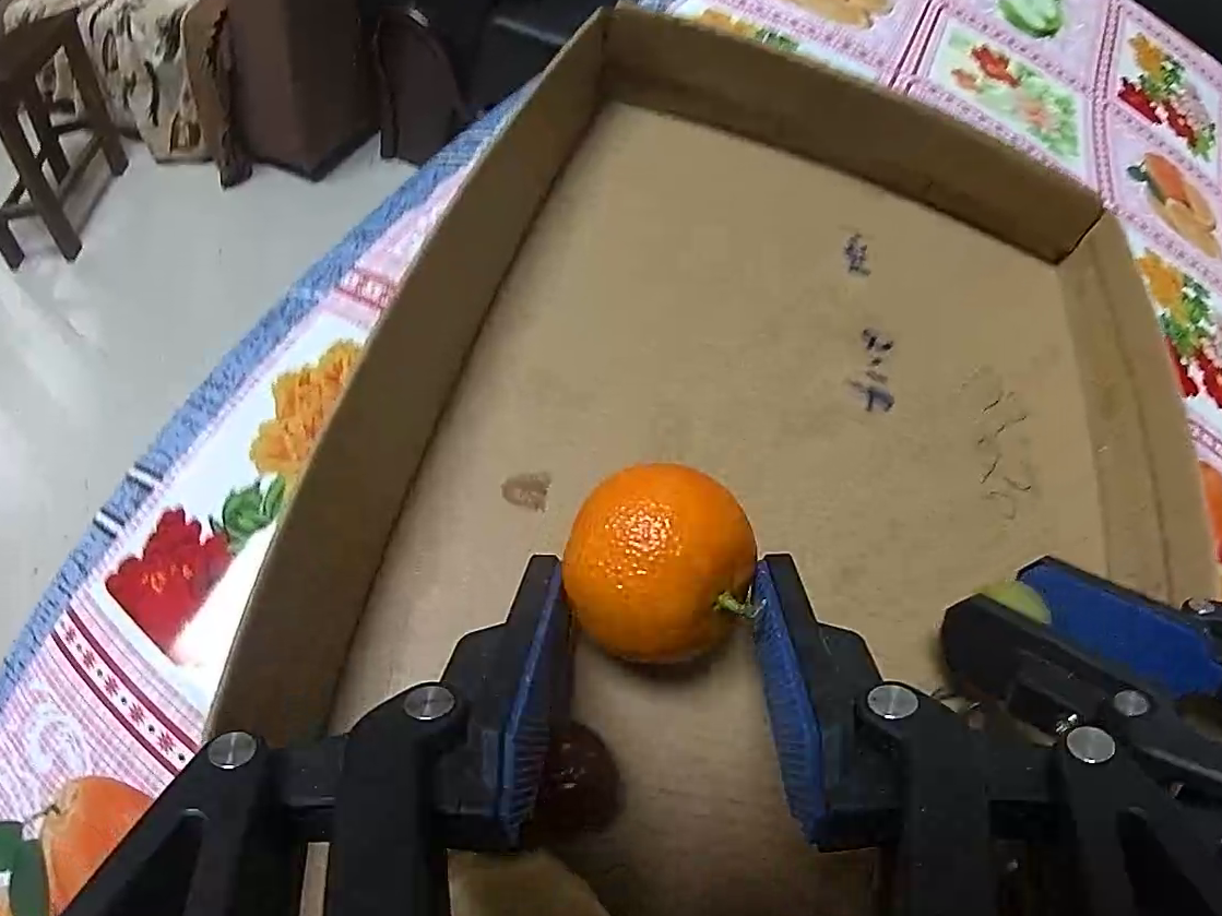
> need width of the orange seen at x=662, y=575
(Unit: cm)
3
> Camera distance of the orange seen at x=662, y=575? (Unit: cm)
11
